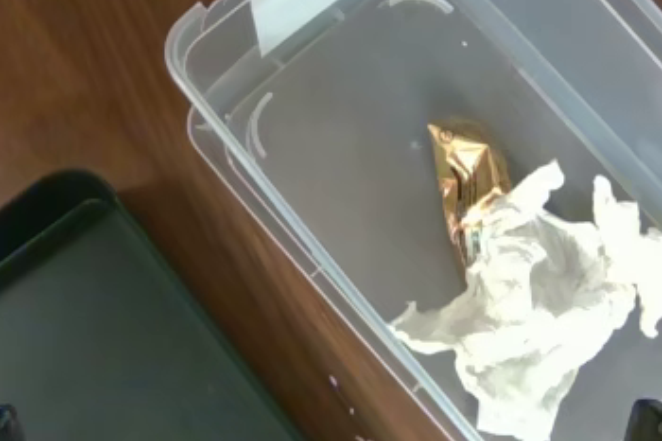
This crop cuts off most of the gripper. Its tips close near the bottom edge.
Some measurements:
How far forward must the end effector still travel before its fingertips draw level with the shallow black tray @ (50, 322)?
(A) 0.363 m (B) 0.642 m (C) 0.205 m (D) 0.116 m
(C) 0.205 m
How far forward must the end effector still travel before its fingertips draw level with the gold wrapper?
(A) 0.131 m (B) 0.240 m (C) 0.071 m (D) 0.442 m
(B) 0.240 m
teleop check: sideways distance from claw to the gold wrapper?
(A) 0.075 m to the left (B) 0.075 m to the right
(B) 0.075 m to the right
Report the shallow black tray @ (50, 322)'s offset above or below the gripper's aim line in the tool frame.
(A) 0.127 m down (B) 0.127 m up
(A) 0.127 m down
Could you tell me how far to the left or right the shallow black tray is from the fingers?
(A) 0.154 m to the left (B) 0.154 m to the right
(A) 0.154 m to the left
